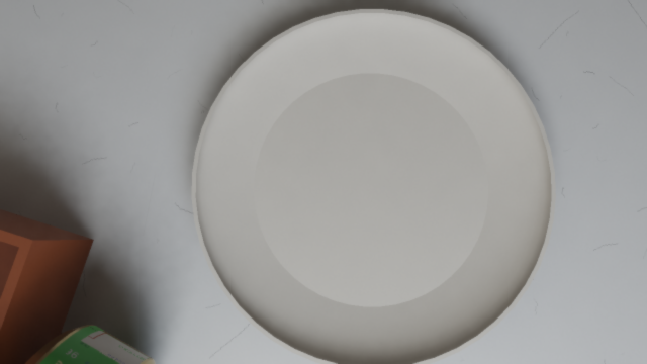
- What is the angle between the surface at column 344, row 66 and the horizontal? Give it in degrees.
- ~17°
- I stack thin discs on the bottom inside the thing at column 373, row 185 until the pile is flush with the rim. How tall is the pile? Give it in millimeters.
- ~13 mm
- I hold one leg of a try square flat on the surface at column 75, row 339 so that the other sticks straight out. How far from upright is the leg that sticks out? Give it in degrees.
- ~74°
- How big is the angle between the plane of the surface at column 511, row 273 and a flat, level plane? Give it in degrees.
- ~31°
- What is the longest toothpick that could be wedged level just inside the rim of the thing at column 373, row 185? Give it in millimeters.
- ~152 mm
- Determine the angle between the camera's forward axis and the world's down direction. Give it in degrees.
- ~5°
